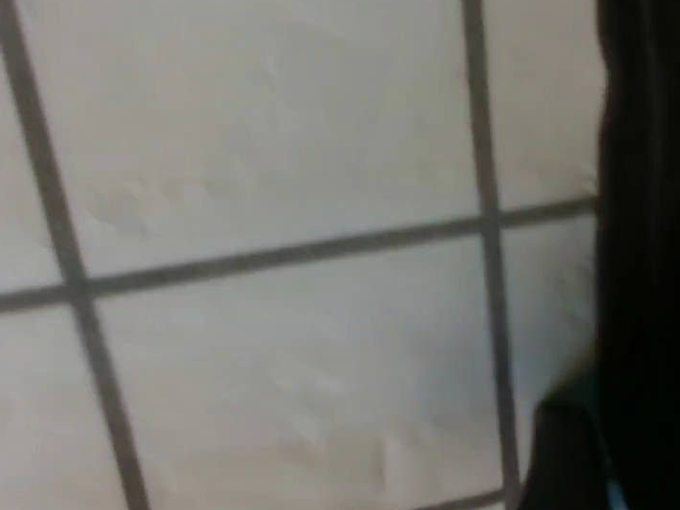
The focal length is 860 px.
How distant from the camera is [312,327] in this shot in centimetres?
10.2

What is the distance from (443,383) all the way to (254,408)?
2.3cm

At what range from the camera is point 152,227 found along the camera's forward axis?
9.5cm

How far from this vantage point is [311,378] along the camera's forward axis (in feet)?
0.341

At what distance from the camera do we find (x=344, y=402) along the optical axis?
0.106 meters

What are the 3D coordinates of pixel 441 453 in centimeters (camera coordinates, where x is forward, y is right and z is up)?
(11.0, 1.3, -2.5)

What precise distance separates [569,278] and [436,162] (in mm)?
23

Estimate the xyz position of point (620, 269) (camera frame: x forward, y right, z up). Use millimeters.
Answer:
(102, 34, -2)

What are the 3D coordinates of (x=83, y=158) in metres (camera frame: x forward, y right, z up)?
(0.092, -0.026, 0.010)

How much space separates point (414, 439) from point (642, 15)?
0.058 m

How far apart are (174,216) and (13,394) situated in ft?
0.086

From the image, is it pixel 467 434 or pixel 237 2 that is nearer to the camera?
pixel 237 2

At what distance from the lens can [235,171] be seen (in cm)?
9.5

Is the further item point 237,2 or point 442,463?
point 442,463

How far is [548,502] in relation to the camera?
0.090m

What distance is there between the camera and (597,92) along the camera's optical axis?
0.320 ft

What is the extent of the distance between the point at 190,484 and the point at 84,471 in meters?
0.012

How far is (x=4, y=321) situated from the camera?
0.316ft

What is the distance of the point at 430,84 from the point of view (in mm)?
95

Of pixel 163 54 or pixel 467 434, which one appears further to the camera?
pixel 467 434

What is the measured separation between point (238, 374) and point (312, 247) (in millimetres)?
17
